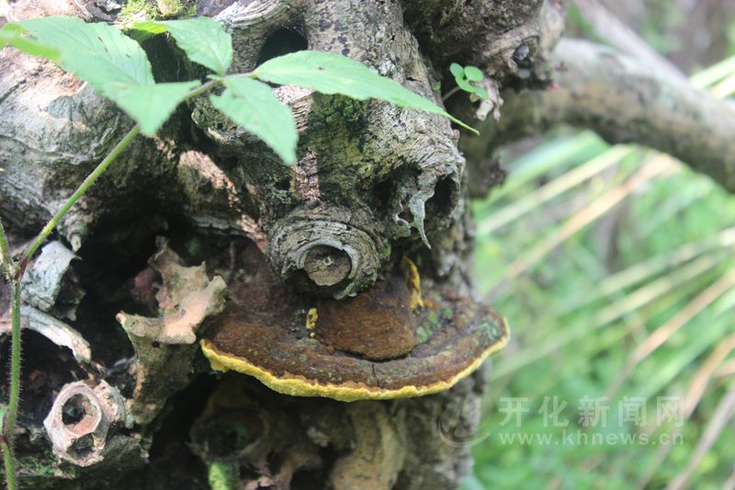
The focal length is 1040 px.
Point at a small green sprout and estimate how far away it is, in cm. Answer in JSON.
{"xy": [467, 81], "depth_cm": 42.1}
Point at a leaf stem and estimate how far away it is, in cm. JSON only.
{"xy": [13, 367], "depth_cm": 35.3}
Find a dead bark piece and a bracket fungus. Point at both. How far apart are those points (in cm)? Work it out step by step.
Dead bark piece: at (170, 332), depth ≈ 38.4 cm
Bracket fungus: at (352, 336), depth ≈ 40.1 cm
Difference across the image ≈ 6.7 cm
Depth difference = 40.1 - 38.4 = 1.7 cm
Distance = sqrt(difference across the image^2 + depth difference^2) = sqrt(6.7^2 + 1.7^2) = 6.9 cm
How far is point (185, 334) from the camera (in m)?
0.38
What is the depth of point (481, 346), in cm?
42.4
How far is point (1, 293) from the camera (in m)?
0.41
